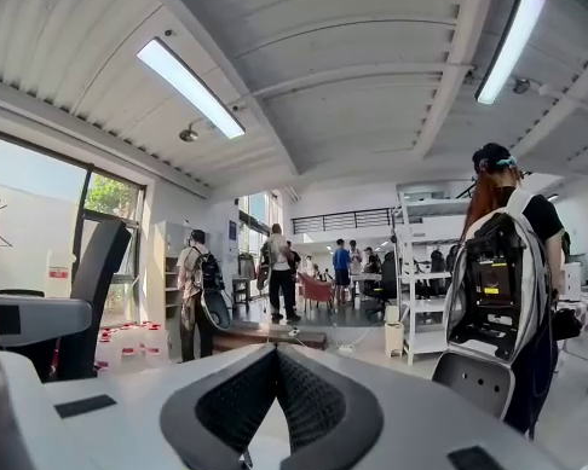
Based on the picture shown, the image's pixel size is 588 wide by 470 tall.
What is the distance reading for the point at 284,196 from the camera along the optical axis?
5.76 meters

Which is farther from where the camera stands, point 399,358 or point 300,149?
point 300,149

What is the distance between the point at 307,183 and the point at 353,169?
774mm

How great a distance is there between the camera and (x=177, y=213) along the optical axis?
2.76m

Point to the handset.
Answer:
(91, 280)

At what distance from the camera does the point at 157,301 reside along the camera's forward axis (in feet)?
6.20

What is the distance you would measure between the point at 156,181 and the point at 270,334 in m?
2.96

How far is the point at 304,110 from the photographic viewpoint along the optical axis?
75.64 inches

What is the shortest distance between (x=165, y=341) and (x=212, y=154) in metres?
2.67

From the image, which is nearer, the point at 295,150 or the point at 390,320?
the point at 390,320

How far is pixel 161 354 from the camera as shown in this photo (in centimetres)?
157.4

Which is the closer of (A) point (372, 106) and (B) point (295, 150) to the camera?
(A) point (372, 106)

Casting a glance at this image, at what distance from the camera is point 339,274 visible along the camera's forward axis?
4.17 meters

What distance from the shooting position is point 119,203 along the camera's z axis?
6.777 ft

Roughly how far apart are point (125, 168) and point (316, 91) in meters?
2.61

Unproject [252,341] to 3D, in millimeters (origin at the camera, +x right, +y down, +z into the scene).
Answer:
(-593, 1535, 2323)

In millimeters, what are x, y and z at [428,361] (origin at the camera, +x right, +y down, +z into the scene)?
(1591, 1390, 1552)

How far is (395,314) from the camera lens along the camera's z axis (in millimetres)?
2115
